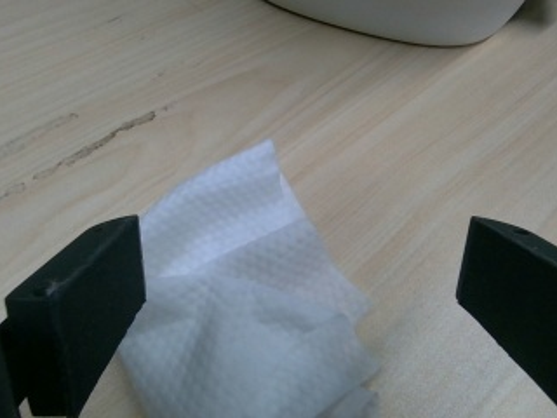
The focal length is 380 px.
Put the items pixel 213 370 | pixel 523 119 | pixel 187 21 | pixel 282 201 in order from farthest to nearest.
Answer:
1. pixel 187 21
2. pixel 523 119
3. pixel 282 201
4. pixel 213 370

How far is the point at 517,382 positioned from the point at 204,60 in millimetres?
202

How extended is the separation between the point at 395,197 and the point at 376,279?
1.59 inches

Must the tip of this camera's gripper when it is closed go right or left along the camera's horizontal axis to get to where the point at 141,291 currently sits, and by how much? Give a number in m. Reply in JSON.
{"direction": "left", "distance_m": 0.041}

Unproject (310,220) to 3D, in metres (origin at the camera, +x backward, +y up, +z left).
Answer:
(-0.161, -0.005, -0.013)

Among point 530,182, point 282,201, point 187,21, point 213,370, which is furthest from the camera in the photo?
point 187,21

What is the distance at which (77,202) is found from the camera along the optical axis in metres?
0.157

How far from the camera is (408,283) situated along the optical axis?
0.149 meters

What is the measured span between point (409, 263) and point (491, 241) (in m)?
0.068

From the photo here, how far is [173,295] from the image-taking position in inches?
5.09

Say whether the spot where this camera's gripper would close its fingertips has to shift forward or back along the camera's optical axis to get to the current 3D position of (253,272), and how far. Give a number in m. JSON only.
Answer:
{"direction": "forward", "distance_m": 0.025}

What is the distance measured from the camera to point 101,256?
0.076 metres

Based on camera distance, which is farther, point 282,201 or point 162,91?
point 162,91

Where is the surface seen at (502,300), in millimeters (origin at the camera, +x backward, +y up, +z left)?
(-84, -20, -49)

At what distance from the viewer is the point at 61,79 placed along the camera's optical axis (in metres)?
0.193

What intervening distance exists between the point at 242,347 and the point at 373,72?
161 mm

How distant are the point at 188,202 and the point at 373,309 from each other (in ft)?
0.262

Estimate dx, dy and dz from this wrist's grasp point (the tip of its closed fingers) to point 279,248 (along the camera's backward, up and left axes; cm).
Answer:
(-3.1, -0.7, 0.6)

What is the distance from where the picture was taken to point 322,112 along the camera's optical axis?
19.2 centimetres

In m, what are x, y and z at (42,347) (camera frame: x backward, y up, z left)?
(-0.062, -0.023, 0.040)

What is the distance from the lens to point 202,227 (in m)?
0.145

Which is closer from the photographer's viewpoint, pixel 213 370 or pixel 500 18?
pixel 213 370

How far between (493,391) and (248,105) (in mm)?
157

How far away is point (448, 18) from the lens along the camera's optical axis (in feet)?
0.661

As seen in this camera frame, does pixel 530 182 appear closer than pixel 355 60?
Yes

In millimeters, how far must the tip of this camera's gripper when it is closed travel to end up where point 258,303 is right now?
33

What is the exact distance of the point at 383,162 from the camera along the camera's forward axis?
0.179 meters
